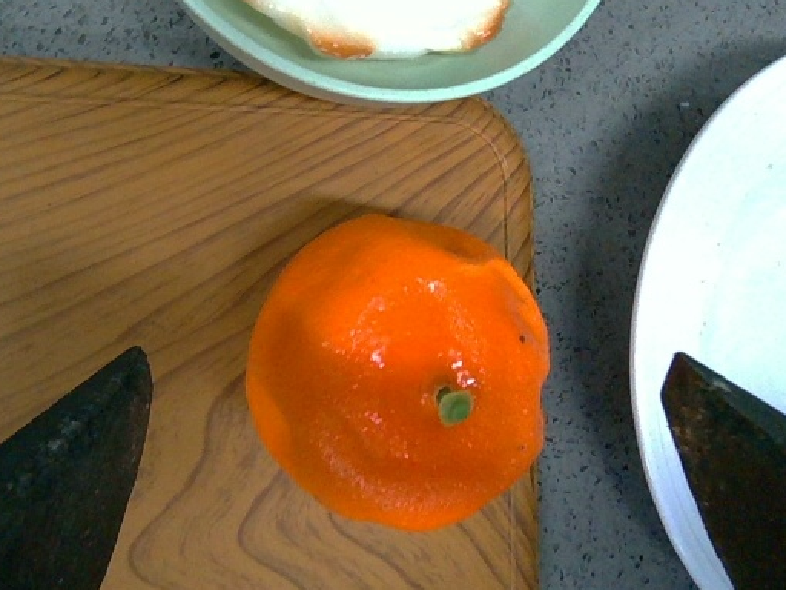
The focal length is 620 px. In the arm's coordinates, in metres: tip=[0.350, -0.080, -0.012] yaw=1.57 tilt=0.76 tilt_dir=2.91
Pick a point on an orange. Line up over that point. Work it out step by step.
Orange: at (395, 367)
Spot straight below the gripper: (371, 374)
Gap right in the picture ≈ 0.004 m
Gap up in the picture ≈ 0.001 m
Picture right, in the arm's axes = (cos(yaw), sin(yaw)) = (cos(1.57), sin(1.57)) = (0.001, 1.000)
Picture up, in the arm's axes = (-sin(yaw), cos(yaw)) = (-1.000, 0.001)
Move = gap right × picture right + gap up × picture up = 0.004 × (0.001, 1.000) + 0.001 × (-1.000, 0.001) = (-0.001, 0.004) m
New position = tip + move = (0.350, -0.080) + (-0.001, 0.004) = (0.349, -0.076) m
Distance to move = √((-0.001)² + 0.004²) = 0.004 m
Lined up before moving (within 0.02 m)? 0.004 < 0.02, so yes
